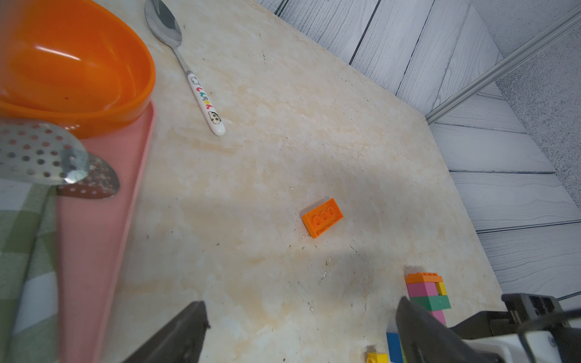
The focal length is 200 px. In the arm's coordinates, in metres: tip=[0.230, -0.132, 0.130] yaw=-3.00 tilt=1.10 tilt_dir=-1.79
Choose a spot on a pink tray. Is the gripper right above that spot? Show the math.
Pink tray: at (103, 220)
Going straight down, the gripper lands at: (222, 312)
Error right in the picture ~ -0.103 m
Error up in the picture ~ 0.058 m
Picture right, in the arm's axes = (cos(yaw), sin(yaw)) = (cos(-3.00), sin(-3.00)) = (-0.990, -0.141)
Picture up, in the arm's axes = (-sin(yaw), cos(yaw)) = (0.141, -0.990)
Move = error right * picture right + error up * picture up = -0.103 * (-0.990, -0.141) + 0.058 * (0.141, -0.990) = (0.110, -0.043) m
New position = tip + move = (0.230, -0.132) + (0.110, -0.043) = (0.340, -0.175) m
Distance to move = sqrt(0.110**2 + (-0.043)**2) = 0.118 m
Lined up (within 0.02 m)? 0.118 >= 0.02, so no
